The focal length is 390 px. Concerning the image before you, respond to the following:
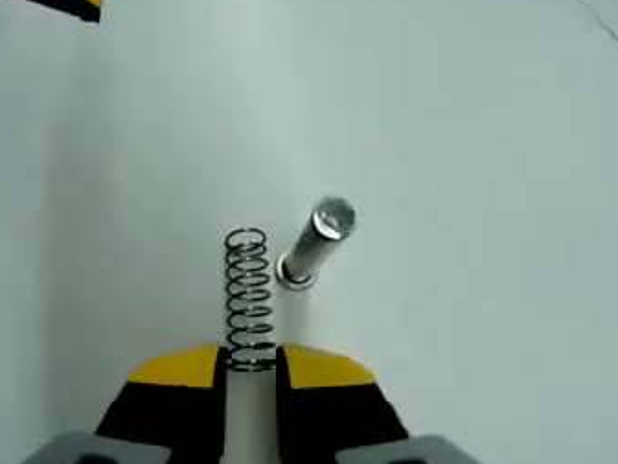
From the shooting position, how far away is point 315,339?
0.478 feet

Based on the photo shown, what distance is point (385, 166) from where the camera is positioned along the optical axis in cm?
17.7

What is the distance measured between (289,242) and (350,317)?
0.128 ft

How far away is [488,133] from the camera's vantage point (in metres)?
0.198

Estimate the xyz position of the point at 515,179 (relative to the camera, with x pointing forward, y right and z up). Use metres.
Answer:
(0.191, 0.115, 0.024)

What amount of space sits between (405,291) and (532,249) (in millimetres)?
79

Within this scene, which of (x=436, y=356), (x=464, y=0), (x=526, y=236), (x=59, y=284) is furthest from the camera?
(x=464, y=0)

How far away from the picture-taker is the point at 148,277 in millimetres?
141

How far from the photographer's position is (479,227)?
17.6cm

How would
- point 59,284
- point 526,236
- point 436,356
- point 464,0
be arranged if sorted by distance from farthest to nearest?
1. point 464,0
2. point 526,236
3. point 436,356
4. point 59,284

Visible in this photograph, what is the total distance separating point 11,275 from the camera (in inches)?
4.99

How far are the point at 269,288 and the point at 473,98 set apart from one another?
0.159 meters

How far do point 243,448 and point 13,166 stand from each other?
157mm

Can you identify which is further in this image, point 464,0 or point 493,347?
point 464,0

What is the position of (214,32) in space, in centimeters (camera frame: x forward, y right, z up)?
(18.8, -5.0, 10.8)

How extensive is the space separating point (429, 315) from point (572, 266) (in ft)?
0.328

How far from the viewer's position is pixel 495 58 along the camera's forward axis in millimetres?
226

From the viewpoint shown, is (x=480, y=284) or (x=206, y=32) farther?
(x=206, y=32)

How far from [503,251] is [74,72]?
0.776ft

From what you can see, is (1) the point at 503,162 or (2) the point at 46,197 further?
(1) the point at 503,162

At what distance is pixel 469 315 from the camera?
16.0 centimetres

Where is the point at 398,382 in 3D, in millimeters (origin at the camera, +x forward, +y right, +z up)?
(146, 37, -61)

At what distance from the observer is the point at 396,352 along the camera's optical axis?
0.150m
